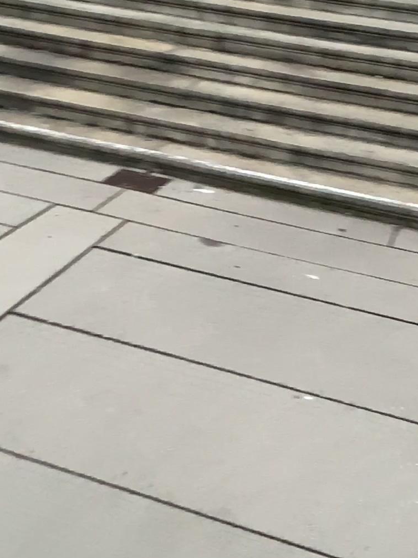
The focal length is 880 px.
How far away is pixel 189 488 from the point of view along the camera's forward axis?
8.29 feet

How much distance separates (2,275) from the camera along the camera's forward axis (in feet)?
11.8

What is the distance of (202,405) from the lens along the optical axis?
2.93 m

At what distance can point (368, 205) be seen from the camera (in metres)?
4.85

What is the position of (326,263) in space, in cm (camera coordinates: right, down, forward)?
(55, -7, 415)

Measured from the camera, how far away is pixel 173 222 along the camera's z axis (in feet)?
14.5

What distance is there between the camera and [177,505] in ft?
8.05

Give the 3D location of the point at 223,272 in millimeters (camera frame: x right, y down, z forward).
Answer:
(61, -33, 3921)

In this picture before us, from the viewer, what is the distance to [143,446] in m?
2.68

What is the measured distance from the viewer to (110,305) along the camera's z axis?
11.5 feet

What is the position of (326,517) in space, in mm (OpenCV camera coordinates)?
(316, 636, 2481)

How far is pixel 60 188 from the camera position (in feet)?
15.2
